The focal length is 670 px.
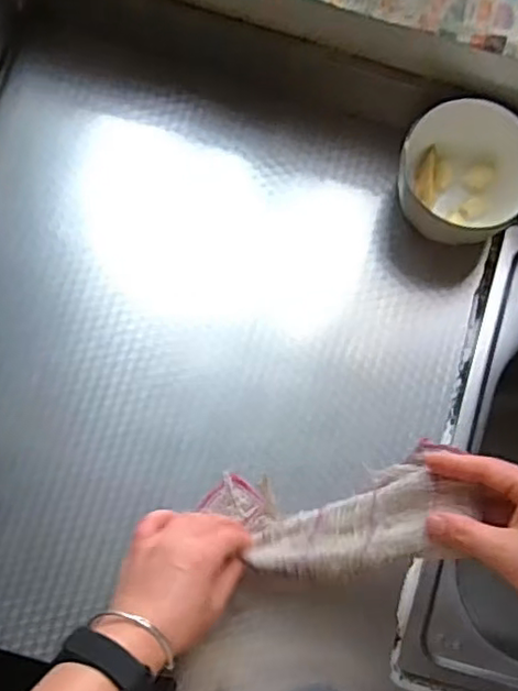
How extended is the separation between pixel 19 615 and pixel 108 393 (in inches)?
7.80

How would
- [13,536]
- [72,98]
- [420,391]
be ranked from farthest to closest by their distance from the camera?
[72,98]
[420,391]
[13,536]

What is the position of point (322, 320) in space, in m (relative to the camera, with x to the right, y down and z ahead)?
(0.056, -0.016, 0.609)

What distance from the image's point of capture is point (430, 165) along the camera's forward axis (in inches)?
25.37

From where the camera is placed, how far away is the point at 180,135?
0.664m

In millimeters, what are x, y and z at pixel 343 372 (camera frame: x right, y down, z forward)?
(74, 28, 594)

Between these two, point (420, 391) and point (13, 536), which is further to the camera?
point (420, 391)

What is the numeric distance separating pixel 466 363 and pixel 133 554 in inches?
13.06

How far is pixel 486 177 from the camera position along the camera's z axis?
0.654 meters

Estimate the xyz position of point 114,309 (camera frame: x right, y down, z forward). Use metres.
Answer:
(-0.125, -0.025, 0.602)

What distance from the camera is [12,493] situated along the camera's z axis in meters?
0.549

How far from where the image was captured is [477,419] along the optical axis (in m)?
0.587

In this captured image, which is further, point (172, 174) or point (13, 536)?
point (172, 174)

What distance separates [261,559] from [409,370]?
0.716 ft

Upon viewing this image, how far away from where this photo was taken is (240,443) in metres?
0.566

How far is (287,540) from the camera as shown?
506 mm

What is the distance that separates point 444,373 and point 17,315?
37.4 cm

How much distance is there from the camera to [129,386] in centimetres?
58.0

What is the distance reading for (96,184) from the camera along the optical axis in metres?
0.640

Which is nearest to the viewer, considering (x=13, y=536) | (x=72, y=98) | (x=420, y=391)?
(x=13, y=536)

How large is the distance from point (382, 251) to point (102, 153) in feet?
0.865

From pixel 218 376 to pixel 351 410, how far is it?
118 mm
